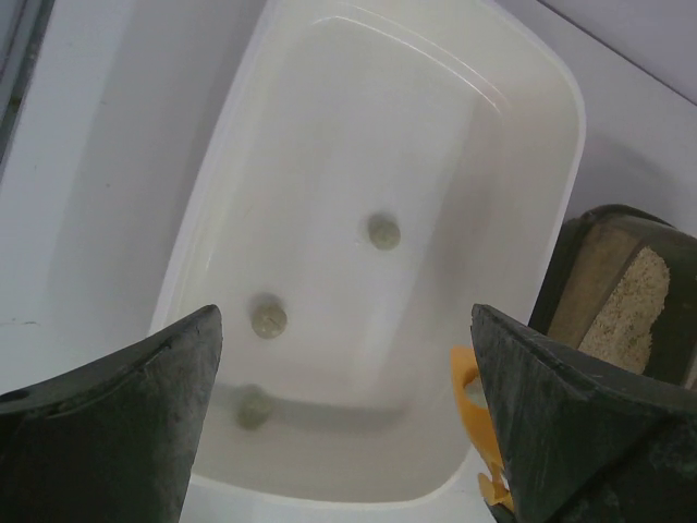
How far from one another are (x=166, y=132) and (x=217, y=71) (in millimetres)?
72

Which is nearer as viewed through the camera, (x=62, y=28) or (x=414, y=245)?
(x=62, y=28)

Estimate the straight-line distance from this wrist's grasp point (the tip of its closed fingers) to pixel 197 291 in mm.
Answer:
284

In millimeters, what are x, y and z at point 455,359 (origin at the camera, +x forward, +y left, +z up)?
(363, -89, -83)

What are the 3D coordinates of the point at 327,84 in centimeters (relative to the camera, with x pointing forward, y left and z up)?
(41.3, 2.4, 17.4)

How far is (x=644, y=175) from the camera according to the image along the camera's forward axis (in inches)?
22.39

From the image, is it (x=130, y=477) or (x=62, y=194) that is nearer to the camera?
(x=130, y=477)

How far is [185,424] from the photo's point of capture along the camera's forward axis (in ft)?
0.39

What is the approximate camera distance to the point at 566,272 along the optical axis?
0.47m

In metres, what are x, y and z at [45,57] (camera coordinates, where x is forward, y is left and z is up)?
(0.339, 0.248, 0.166)

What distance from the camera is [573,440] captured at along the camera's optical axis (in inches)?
3.16

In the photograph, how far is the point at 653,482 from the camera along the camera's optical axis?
61 millimetres

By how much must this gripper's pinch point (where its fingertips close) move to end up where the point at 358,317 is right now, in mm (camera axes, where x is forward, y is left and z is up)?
(306, -10, -41)

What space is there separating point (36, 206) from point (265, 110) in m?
0.21

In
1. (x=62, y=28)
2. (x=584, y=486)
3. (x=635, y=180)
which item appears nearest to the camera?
(x=584, y=486)

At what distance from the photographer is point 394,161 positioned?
1.462 ft

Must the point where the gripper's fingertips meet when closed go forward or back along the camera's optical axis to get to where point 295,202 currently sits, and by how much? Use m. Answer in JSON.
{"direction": "forward", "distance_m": 0.267}

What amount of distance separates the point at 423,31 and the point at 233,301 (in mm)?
326

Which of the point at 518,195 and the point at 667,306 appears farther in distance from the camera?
the point at 667,306

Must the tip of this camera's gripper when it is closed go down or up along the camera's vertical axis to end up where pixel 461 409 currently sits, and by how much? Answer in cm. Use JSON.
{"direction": "down", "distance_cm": 10.8}

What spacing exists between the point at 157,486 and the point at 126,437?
2.2 centimetres

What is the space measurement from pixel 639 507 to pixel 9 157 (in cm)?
44.0

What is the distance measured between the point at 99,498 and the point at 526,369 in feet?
0.31

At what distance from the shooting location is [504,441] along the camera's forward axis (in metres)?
0.12

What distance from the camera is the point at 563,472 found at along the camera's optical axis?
0.08 metres

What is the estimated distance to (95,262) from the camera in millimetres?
368

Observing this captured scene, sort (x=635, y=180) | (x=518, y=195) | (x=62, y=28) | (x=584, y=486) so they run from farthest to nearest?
1. (x=635, y=180)
2. (x=518, y=195)
3. (x=62, y=28)
4. (x=584, y=486)
